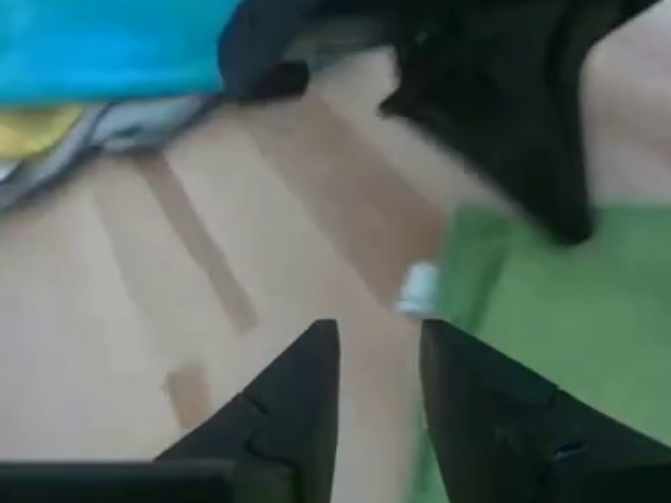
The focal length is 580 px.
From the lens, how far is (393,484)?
0.592ft

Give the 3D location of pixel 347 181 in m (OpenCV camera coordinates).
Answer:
(0.006, -0.033, 0.271)

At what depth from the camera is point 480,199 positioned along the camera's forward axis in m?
0.249

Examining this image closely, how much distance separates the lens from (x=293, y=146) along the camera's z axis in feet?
0.967

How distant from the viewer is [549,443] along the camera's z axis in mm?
62

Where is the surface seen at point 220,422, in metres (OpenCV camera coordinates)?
(-0.013, 0.020, 0.066)

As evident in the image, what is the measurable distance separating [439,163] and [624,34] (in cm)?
13.4

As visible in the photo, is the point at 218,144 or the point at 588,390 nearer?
the point at 588,390

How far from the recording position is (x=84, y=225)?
285mm

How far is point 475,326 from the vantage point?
8.29 inches

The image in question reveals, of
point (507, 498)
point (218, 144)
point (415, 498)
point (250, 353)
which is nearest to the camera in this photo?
point (507, 498)

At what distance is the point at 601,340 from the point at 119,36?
29.5cm

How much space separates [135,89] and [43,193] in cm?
7.6

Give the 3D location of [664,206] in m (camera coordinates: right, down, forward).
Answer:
(0.131, -0.018, 0.229)

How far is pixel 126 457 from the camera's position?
20.2cm

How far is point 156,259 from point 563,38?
18.8 cm

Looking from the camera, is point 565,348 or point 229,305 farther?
point 229,305

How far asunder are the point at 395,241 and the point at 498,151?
0.067m

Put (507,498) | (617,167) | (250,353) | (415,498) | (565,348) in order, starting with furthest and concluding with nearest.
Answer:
(617,167), (250,353), (565,348), (415,498), (507,498)

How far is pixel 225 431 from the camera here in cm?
6.4

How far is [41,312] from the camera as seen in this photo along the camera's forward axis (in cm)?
25.3

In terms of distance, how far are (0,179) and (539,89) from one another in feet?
0.865

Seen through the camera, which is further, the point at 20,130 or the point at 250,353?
the point at 20,130
